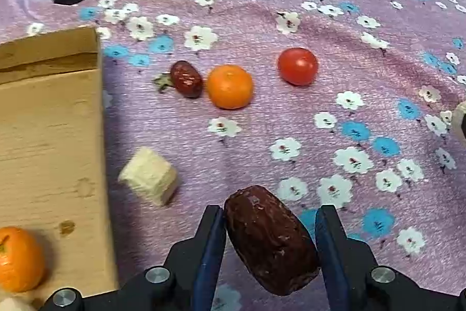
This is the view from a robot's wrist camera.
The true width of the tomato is 32 mm.
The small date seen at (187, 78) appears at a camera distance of 220 mm.
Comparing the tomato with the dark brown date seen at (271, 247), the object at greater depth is the tomato.
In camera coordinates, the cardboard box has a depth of 172 mm.
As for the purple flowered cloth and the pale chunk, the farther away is the purple flowered cloth.
